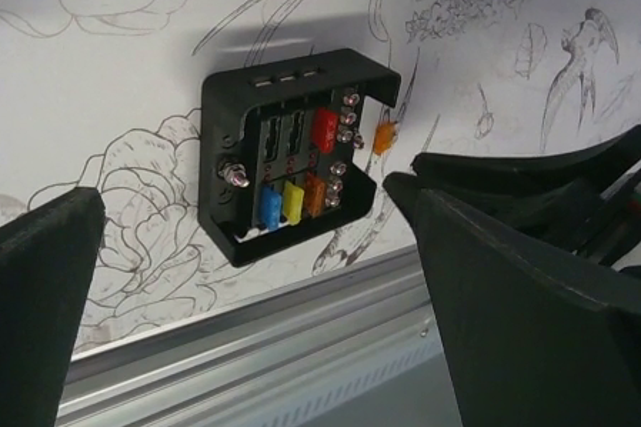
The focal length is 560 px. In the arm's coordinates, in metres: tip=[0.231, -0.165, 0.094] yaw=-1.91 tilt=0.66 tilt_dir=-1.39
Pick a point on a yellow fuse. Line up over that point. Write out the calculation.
Yellow fuse: pixel (294, 193)
Going straight down, the gripper lands at: (112, 73)
Error right in the image ≈ 0.065 m
Error up in the image ≈ -0.068 m
Image right, in the arm's axes = (cos(yaw), sin(yaw)) = (cos(-1.91), sin(-1.91)) = (-0.333, -0.943)
Image up, in the arm's axes = (-sin(yaw), cos(yaw)) = (0.943, -0.333)
Move = error right * image right + error up * image up = 0.065 * (-0.333, -0.943) + (-0.068) * (0.943, -0.333) = (-0.086, -0.039) m
New position = tip + move = (0.231, -0.165) + (-0.086, -0.039) = (0.145, -0.204) m
Distance to move = sqrt((-0.086)^2 + (-0.039)^2) = 0.094 m
Lined up to begin with (within 0.02 m)? 0.094 >= 0.02, so no
